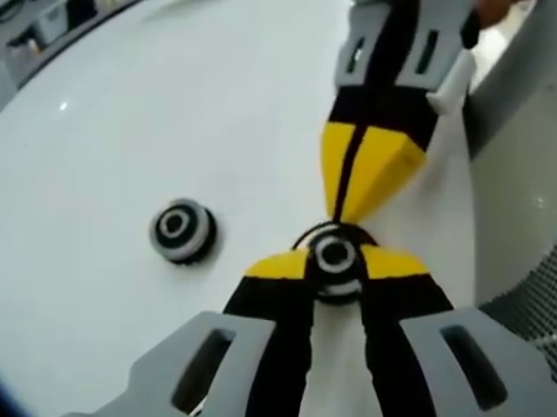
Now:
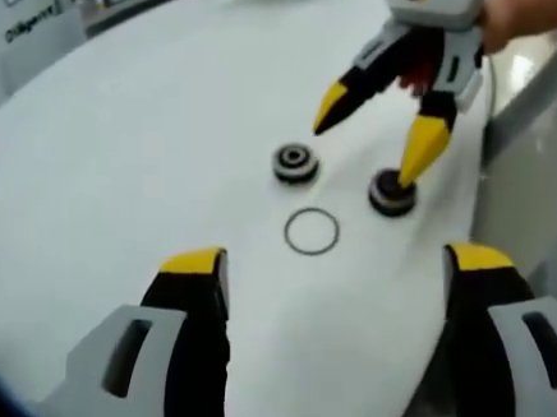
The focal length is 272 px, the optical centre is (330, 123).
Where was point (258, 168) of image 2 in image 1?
[147, 241]
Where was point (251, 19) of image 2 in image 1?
[161, 31]
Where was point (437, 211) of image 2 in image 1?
hidden
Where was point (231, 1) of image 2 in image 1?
[147, 16]
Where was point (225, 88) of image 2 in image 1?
[119, 125]
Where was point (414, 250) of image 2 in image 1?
hidden
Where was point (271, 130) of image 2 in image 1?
[162, 177]
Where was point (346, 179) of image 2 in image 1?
[264, 243]
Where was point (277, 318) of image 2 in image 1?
out of view
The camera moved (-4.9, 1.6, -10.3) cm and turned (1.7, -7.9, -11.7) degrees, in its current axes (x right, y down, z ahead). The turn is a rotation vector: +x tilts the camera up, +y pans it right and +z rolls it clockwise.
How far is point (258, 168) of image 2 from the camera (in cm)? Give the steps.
Same point in image 1: (147, 241)
Lens distortion: too large to triangulate
Estimated depth ≈ 26.1 cm
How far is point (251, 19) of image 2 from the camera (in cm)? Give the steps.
Same point in image 1: (161, 31)
Lens distortion: too large to triangulate
Estimated depth ≈ 63.8 cm
